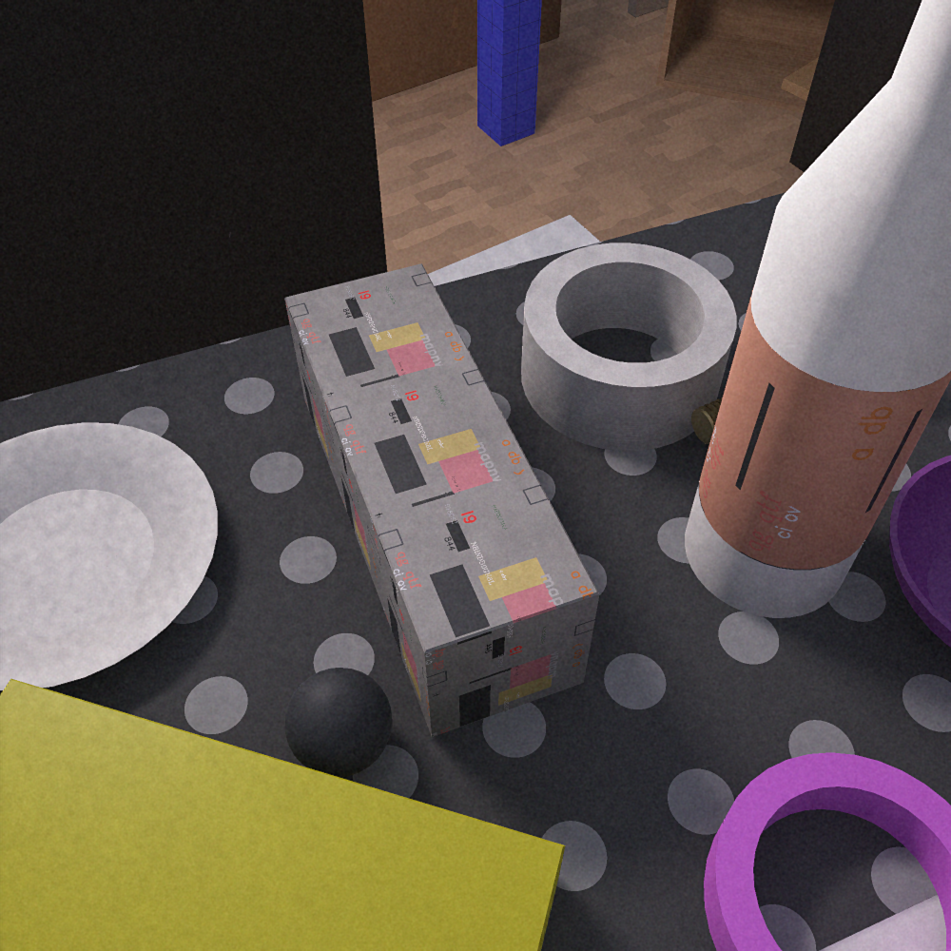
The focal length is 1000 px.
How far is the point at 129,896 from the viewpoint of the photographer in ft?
1.133

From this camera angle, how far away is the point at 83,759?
1.233ft

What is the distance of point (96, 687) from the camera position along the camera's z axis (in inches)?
17.15

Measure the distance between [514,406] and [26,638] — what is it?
263mm

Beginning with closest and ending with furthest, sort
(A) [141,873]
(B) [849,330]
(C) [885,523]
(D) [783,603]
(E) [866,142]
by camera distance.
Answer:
1. (E) [866,142]
2. (B) [849,330]
3. (A) [141,873]
4. (D) [783,603]
5. (C) [885,523]

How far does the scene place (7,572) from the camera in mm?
468

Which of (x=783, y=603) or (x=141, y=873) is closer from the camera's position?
(x=141, y=873)

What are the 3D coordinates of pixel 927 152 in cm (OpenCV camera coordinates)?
(13.0, -9.3, 28.9)

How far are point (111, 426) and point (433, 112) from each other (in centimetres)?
192.7

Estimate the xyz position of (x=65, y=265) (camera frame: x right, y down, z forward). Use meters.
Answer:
(-0.327, -0.167, 0.799)

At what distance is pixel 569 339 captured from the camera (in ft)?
1.641

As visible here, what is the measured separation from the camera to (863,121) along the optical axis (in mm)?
304

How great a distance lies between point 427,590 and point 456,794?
9.1 cm

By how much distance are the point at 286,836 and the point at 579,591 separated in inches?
5.44

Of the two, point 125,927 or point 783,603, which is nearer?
point 125,927

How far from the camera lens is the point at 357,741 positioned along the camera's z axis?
384mm

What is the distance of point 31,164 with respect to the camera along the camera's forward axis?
0.730 meters
